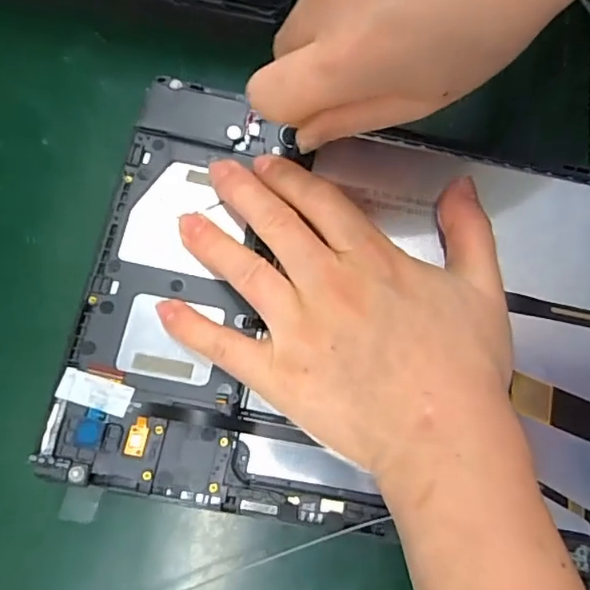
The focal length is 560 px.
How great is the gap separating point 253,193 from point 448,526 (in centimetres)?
12.3

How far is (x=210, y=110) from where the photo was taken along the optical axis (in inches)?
8.54

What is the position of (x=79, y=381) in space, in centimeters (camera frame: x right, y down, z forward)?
(-7.1, 2.9, 19.0)

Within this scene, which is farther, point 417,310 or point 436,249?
point 436,249

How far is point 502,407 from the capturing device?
164 mm

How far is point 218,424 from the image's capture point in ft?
0.605

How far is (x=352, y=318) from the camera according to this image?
17.7 cm

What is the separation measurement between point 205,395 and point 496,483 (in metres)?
0.096

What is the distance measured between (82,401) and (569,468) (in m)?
0.167

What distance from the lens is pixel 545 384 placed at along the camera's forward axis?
0.635 feet

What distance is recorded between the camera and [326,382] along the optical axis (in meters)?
0.173

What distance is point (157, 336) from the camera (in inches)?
7.69

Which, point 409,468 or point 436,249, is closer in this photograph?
point 409,468

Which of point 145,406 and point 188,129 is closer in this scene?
point 145,406

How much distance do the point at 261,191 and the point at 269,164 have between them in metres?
0.014

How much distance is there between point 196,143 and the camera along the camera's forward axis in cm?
21.5

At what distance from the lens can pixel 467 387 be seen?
165 millimetres

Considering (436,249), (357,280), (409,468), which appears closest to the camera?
(409,468)

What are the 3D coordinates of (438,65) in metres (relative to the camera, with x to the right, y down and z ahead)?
(0.043, -0.068, 0.164)

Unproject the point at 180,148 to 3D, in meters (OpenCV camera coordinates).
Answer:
(-0.042, -0.055, 0.215)

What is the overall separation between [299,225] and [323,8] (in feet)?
0.211

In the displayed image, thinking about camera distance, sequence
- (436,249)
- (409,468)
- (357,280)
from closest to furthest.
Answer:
(409,468) < (357,280) < (436,249)

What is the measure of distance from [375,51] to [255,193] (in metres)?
0.062
